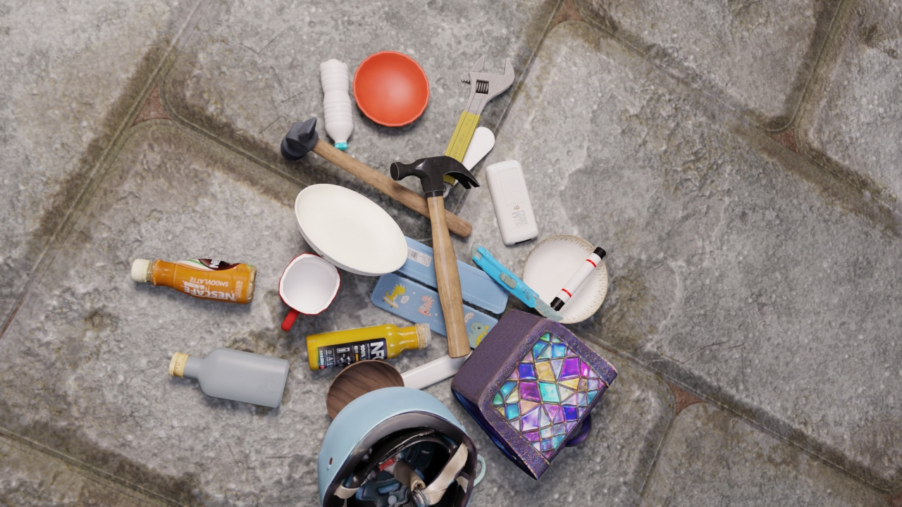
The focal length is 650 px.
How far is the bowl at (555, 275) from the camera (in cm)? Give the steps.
Edges: (538, 242), (598, 309)
Real size ≈ 14.7 cm
Size in the image = √((598 - 538)² + (309 - 242)²) = 90 px
Distance = focal length · real size / size in the image = 650 · 14.7 / 90 = 106.2 cm
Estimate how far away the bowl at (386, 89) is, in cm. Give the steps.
Edges: (352, 89), (429, 89)
Real size ≈ 12.3 cm
Size in the image = 429 - 352 = 77 px
Distance = focal length · real size / size in the image = 650 · 12.3 / 77 = 103.8 cm
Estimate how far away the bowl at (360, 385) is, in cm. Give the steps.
Edges: (326, 409), (400, 374)
Real size ≈ 12.3 cm
Size in the image = √((400 - 326)² + (409 - 374)²) = 82 px
Distance = focal length · real size / size in the image = 650 · 12.3 / 82 = 97.5 cm
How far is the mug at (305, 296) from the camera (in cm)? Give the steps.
Edges: (316, 254), (283, 330)
Real size ≈ 12.0 cm
Size in the image = √((316 - 283)² + (330 - 254)²) = 83 px
Distance = focal length · real size / size in the image = 650 · 12.0 / 83 = 94.0 cm
